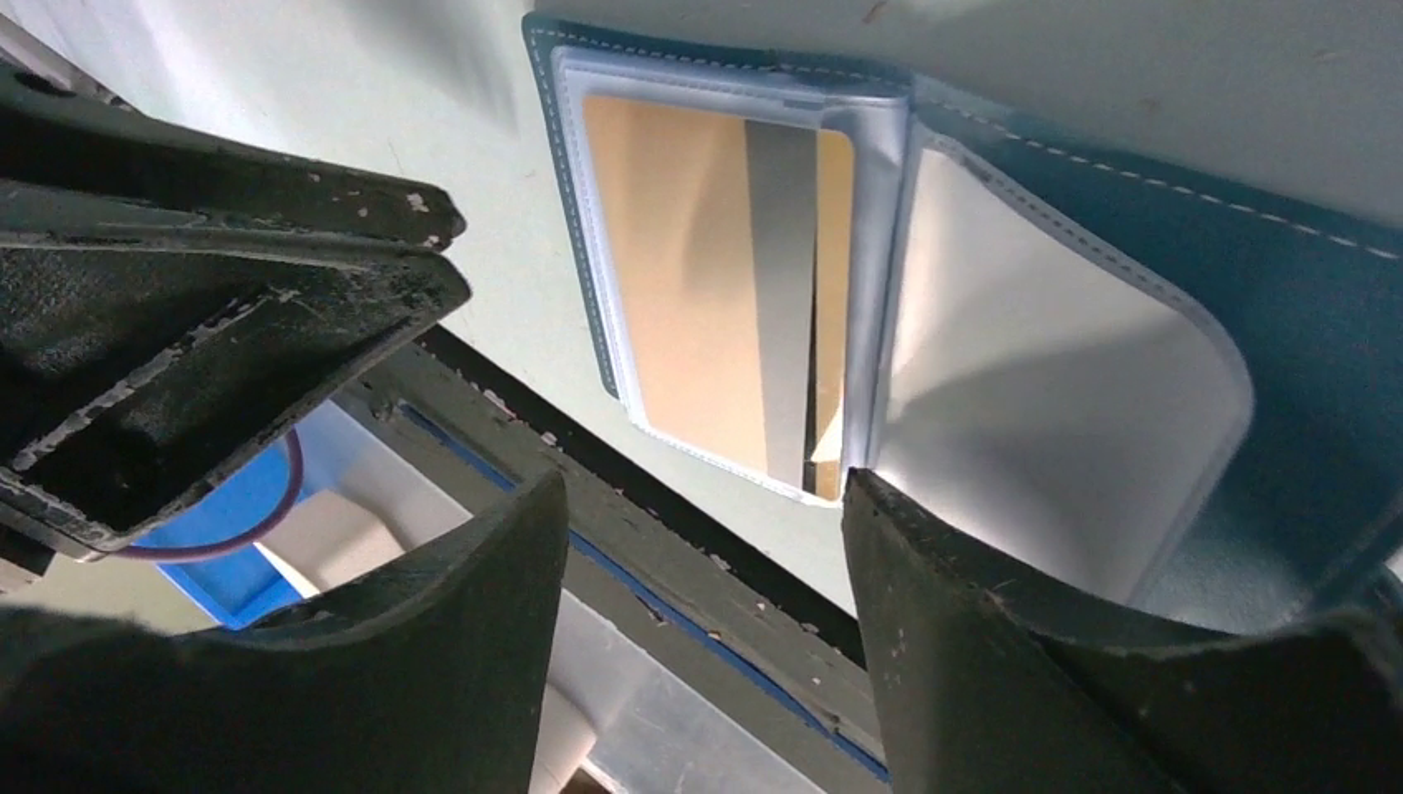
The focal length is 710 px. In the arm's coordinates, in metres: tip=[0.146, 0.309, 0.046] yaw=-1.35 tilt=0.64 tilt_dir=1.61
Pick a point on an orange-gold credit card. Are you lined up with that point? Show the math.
Orange-gold credit card: pixel (679, 282)
Where the gripper would land if lowered straight down: (758, 424)
Error right in the image ≈ -0.021 m
Error up in the image ≈ 0.031 m
Image right, in the arm's axes = (cos(yaw), sin(yaw)) = (cos(-1.35), sin(-1.35)) = (0.219, -0.976)
Image up, in the arm's axes = (-sin(yaw), cos(yaw)) = (0.976, 0.219)
Move = error right × image right + error up × image up = -0.021 × (0.219, -0.976) + 0.031 × (0.976, 0.219) = (0.026, 0.027) m
Goal = tip + move = (0.146, 0.309) + (0.026, 0.027) = (0.172, 0.336) m
Length of the move = √(0.026² + 0.027²) = 0.037 m
Lined up (within 0.02 m)? 0.037 ≥ 0.02, so no
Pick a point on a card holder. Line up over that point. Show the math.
Card holder: pixel (1291, 315)
Where the gripper would land if lowered straight down: (758, 424)
Error right in the image ≈ 0.075 m
Error up in the image ≈ 0.058 m
Image right, in the arm's axes = (cos(yaw), sin(yaw)) = (cos(-1.35), sin(-1.35)) = (0.219, -0.976)
Image up, in the arm's axes = (-sin(yaw), cos(yaw)) = (0.976, 0.219)
Move = error right × image right + error up × image up = 0.075 × (0.219, -0.976) + 0.058 × (0.976, 0.219) = (0.073, -0.060) m
Goal = tip + move = (0.146, 0.309) + (0.073, -0.060) = (0.219, 0.249) m
Length of the move = √(0.073² + (-0.060)²) = 0.094 m
Already lined up (within 0.02 m)? 0.094 ≥ 0.02, so no
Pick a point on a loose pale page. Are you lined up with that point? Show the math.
Loose pale page: pixel (1059, 397)
Where the gripper would land if lowered straight down: (758, 424)
Error right in the image ≈ 0.053 m
Error up in the image ≈ 0.037 m
Image right, in the arm's axes = (cos(yaw), sin(yaw)) = (cos(-1.35), sin(-1.35)) = (0.219, -0.976)
Image up, in the arm's axes = (-sin(yaw), cos(yaw)) = (0.976, 0.219)
Move = error right × image right + error up × image up = 0.053 × (0.219, -0.976) + 0.037 × (0.976, 0.219) = (0.048, -0.044) m
Goal = tip + move = (0.146, 0.309) + (0.048, -0.044) = (0.194, 0.265) m
Length of the move = √(0.048² + (-0.044)²) = 0.065 m
Lined up (within 0.02 m)? 0.065 ≥ 0.02, so no
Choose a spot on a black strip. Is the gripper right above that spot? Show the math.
Black strip: pixel (662, 513)
Where the gripper would land if lowered straight down: (758, 424)
Error right in the image ≈ -0.045 m
Error up in the image ≈ -0.084 m
Image right, in the arm's axes = (cos(yaw), sin(yaw)) = (cos(-1.35), sin(-1.35)) = (0.219, -0.976)
Image up, in the arm's axes = (-sin(yaw), cos(yaw)) = (0.976, 0.219)
Move = error right × image right + error up × image up = -0.045 × (0.219, -0.976) + (-0.084) × (0.976, 0.219) = (-0.092, 0.026) m
Goal = tip + move = (0.146, 0.309) + (-0.092, 0.026) = (0.054, 0.335) m
Length of the move = √((-0.092)² + 0.026²) = 0.096 m
Lined up (within 0.02 m)? 0.096 ≥ 0.02, so no
